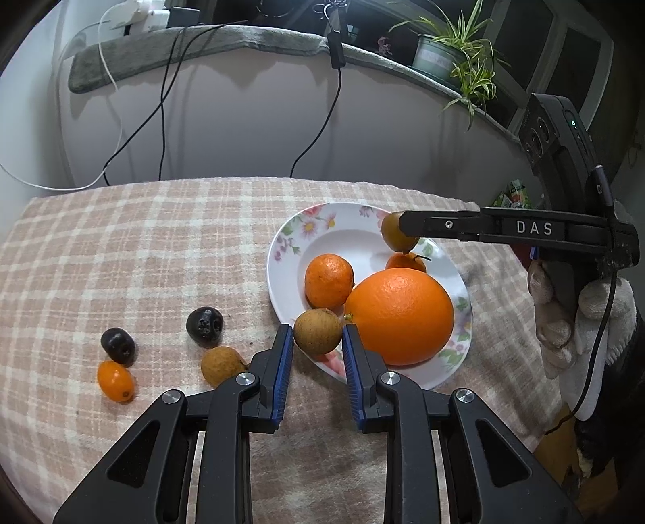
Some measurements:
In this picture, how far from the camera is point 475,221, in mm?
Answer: Point 475,221 sits about 116 mm away.
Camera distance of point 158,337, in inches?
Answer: Roughly 5.5 in.
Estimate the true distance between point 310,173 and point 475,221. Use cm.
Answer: About 40.9 cm apart.
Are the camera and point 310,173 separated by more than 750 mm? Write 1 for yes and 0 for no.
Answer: 0
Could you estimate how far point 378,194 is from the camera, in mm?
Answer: 330 mm.
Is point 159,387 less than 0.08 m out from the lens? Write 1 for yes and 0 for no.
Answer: 0
